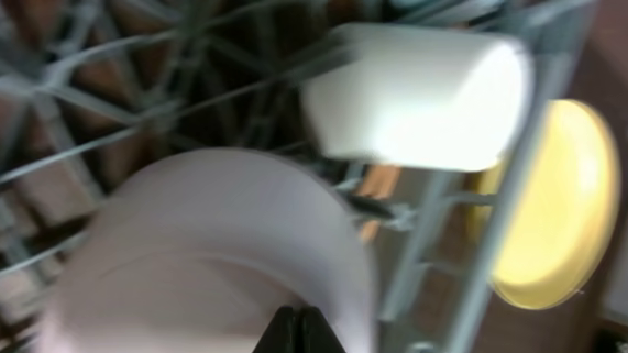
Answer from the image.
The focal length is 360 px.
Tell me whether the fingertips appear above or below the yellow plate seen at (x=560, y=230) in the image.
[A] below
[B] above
A
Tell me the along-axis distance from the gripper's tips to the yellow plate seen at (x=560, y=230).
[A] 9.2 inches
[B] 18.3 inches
A
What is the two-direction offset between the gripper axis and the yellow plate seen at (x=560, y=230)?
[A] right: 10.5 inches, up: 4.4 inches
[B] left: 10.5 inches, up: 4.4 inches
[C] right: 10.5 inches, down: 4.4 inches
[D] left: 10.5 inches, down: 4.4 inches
C
